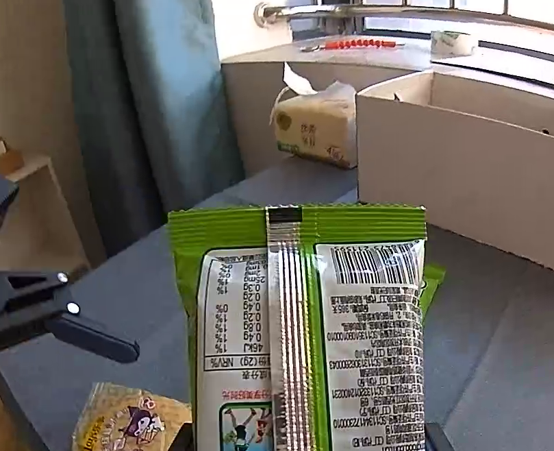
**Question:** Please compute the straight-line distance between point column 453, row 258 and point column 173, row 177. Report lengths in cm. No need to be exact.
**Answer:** 59

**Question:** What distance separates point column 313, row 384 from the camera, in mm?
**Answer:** 94

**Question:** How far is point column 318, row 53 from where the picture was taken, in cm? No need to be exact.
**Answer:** 77

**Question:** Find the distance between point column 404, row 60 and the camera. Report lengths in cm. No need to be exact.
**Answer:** 63

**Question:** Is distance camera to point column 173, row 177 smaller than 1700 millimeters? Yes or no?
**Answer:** yes

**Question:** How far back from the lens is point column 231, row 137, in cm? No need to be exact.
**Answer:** 85

